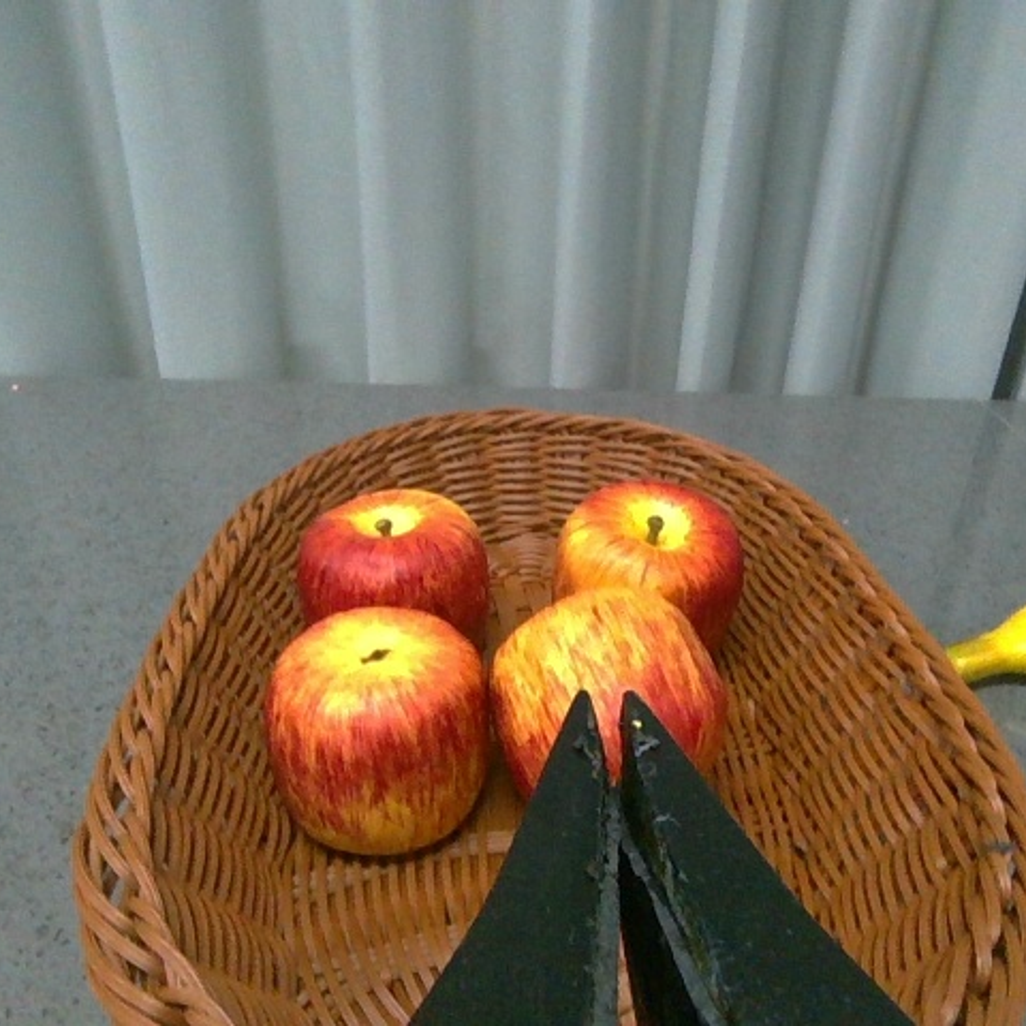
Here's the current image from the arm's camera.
Estimate the redder apple at pixel <377, 700>'s real width, not how big it looks in the image.
(1) 92 millimetres (2) 63 millimetres

(2)

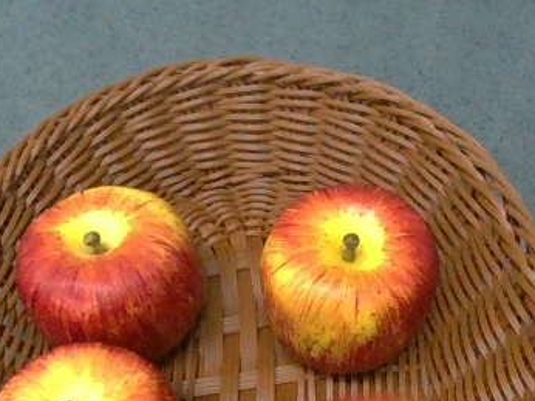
Estimate the yellower apple at pixel <348, 271>'s real width, not how big it looks in the image.
(1) 142 millimetres (2) 66 millimetres

(2)

